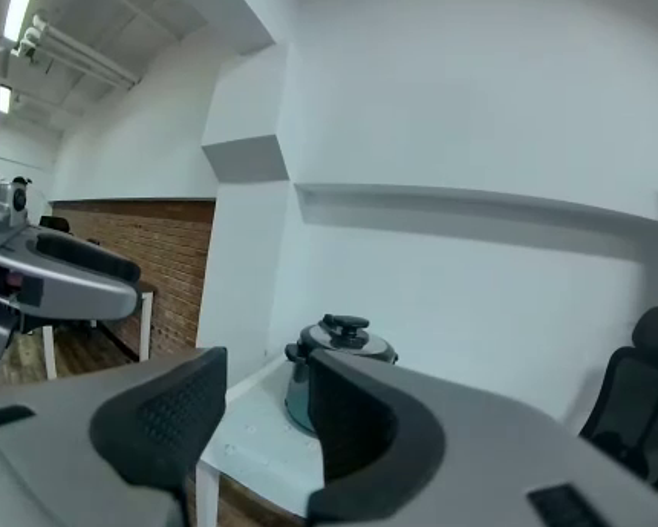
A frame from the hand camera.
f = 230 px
depth reading for pixel (410, 183): 81 centimeters.
the cooker located at (299, 397) z-depth: 52 centimeters.
measured depth of pixel (81, 202): 196 centimeters.
pixel (427, 284) depth estimate: 94 centimeters.
